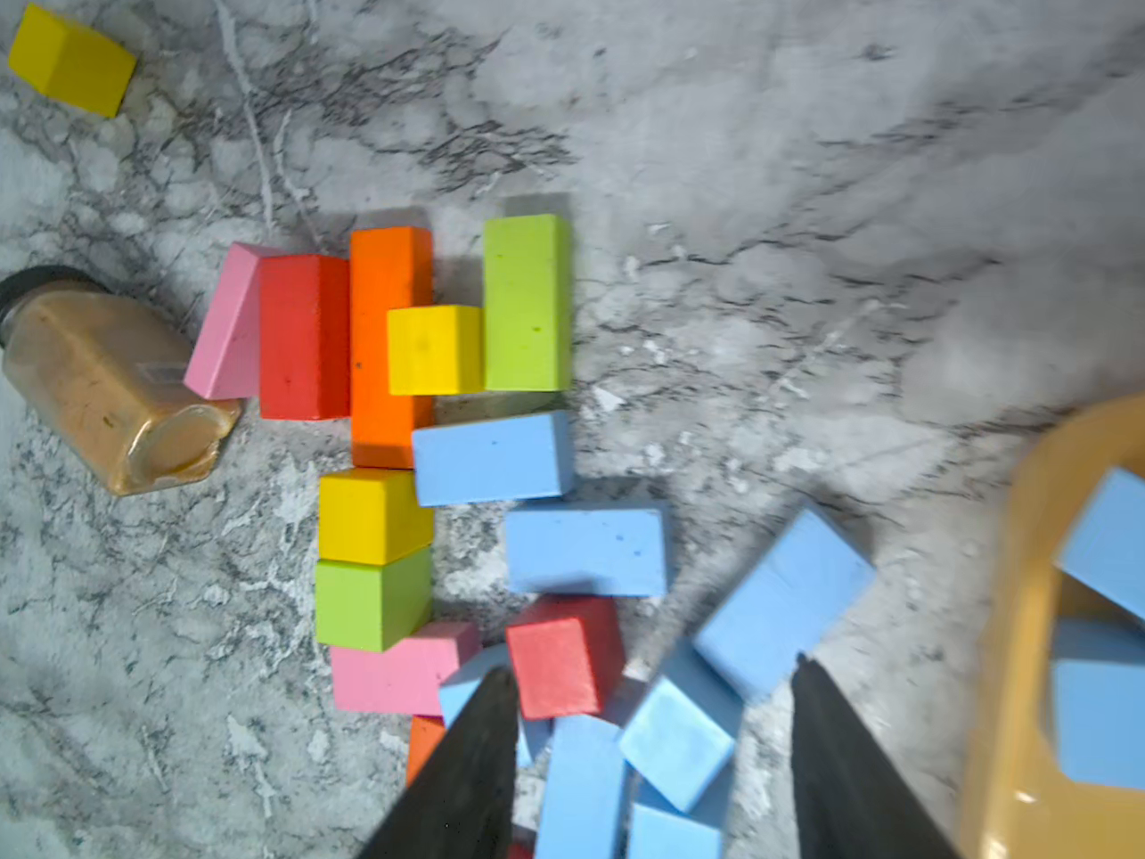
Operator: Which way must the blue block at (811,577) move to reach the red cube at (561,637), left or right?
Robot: Left
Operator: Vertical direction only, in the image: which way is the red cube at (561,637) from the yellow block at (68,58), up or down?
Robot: Down
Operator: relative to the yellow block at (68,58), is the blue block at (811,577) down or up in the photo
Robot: Down
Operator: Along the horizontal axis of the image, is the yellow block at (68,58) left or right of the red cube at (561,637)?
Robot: Left
